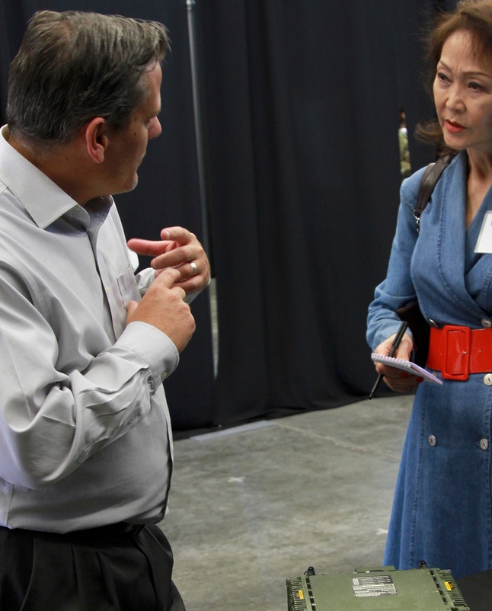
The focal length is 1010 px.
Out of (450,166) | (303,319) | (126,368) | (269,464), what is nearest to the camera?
(126,368)

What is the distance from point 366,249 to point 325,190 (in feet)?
1.35

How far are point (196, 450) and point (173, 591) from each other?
10.5 ft

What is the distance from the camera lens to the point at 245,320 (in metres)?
5.22

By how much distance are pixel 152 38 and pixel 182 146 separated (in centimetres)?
357

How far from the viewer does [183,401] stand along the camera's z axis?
16.7 feet

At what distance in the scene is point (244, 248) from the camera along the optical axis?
5.19 m

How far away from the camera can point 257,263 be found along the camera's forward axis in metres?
5.23

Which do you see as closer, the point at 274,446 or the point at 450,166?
the point at 450,166

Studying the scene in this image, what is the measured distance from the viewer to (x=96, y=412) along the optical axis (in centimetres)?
128

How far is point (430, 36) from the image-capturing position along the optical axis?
6.71 feet

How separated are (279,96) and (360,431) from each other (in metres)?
1.75

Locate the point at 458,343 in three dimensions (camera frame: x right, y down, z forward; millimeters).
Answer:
(405, 72, 1907)

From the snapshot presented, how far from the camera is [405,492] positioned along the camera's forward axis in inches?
79.6

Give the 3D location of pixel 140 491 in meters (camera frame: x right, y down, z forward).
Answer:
(-0.16, 0.28, 1.48)

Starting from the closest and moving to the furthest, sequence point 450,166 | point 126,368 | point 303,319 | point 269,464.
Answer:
point 126,368 < point 450,166 < point 269,464 < point 303,319

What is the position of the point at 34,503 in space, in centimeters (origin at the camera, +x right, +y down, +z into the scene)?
(-29, 28, 139)

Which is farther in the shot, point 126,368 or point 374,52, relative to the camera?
point 374,52

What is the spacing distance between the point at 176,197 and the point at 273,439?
1277 millimetres

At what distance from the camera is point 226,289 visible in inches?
205

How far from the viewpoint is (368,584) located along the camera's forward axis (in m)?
1.32

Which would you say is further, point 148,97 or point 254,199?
point 254,199

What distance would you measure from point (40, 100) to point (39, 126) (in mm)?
35
